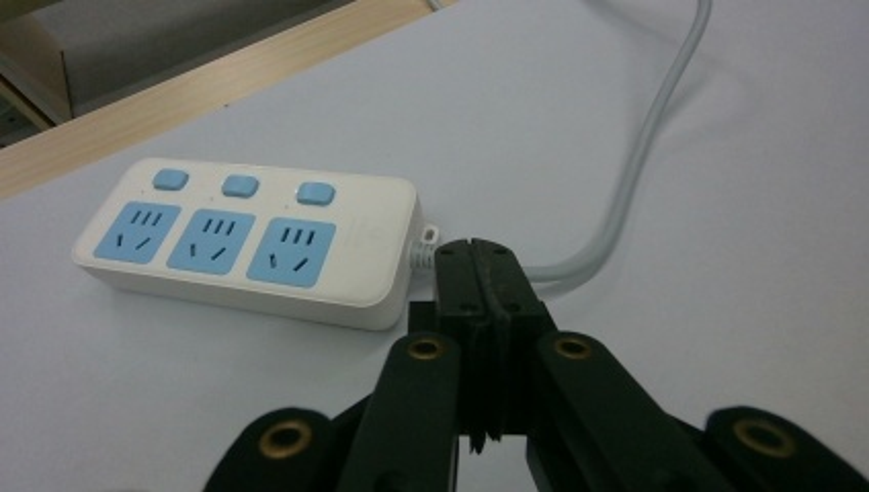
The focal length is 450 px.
The blue button at [240, 185] — depth? Tell me briefly.
About 223 mm.
What's the minimum gripper opening that fits around the power strip? Tell me briefly.
72 mm
What is the distance between the camera and the blue switch at [314, 193]? Tell me briefly.
Around 214 mm.
